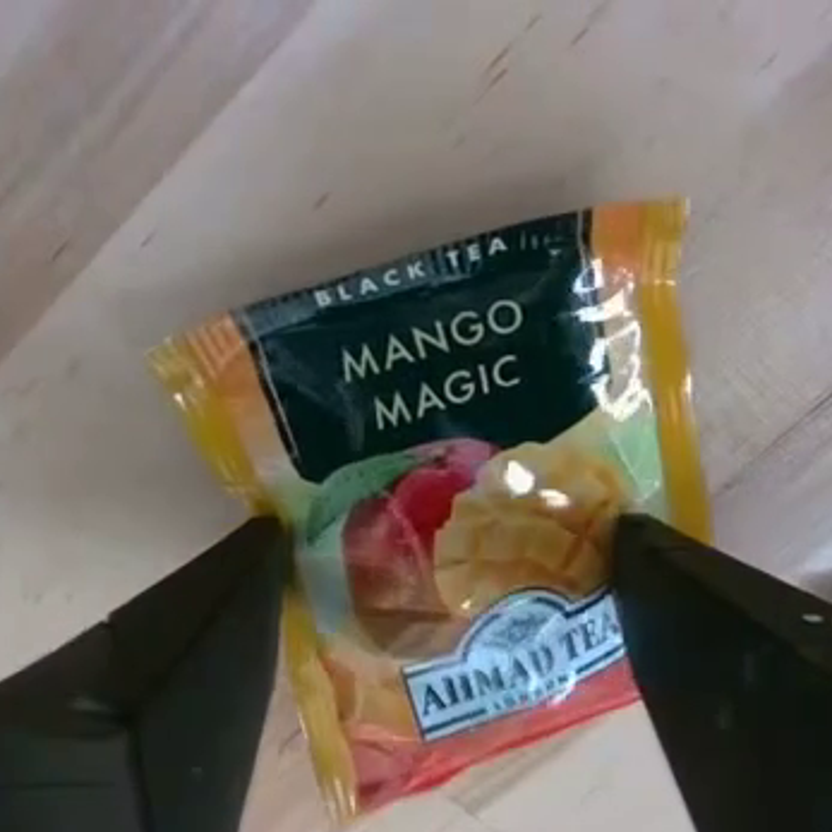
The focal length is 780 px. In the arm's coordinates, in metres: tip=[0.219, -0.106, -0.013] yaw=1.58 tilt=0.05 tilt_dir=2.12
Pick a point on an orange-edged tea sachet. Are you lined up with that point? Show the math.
Orange-edged tea sachet: pixel (444, 480)
Where the gripper would land: (463, 557)
Gap right in the image ~ -0.004 m
Gap up in the image ~ 0.016 m
Image right, in the arm's axes = (cos(yaw), sin(yaw)) = (cos(1.58), sin(1.58)) = (-0.009, 1.000)
Image up, in the arm's axes = (-sin(yaw), cos(yaw)) = (-1.000, -0.009)
Move = gap right * image right + gap up * image up = -0.004 * (-0.009, 1.000) + 0.016 * (-1.000, -0.009) = (-0.016, -0.004) m
Goal = tip + move = (0.219, -0.106) + (-0.016, -0.004) = (0.203, -0.110) m
Length of the move = sqrt((-0.016)**2 + (-0.004)**2) = 0.016 m
Lined up (within 0.02 m)? 0.016 < 0.02, so yes
